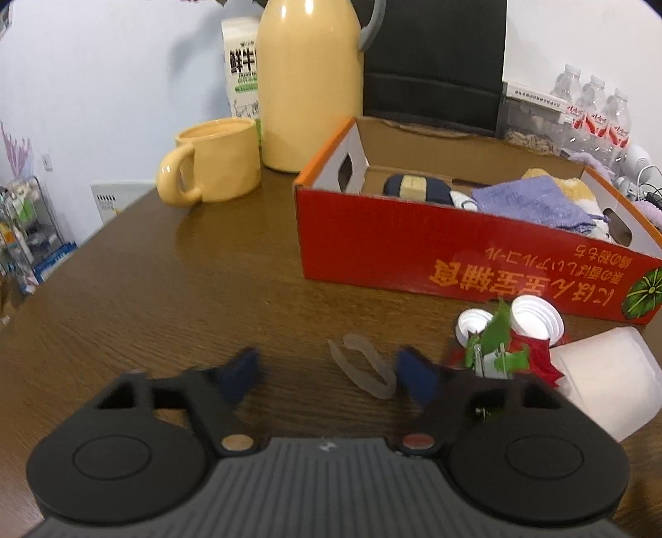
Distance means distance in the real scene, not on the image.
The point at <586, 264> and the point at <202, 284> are 272 millimeters apart.
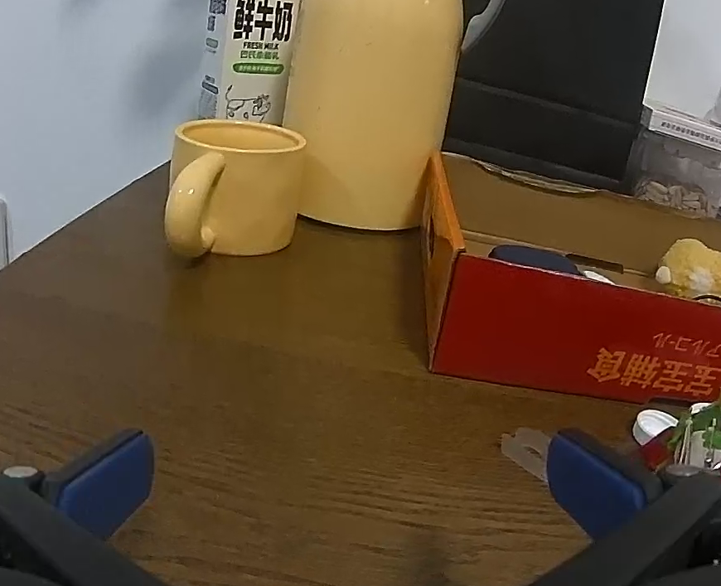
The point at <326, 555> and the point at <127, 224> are 323 millimeters apart.
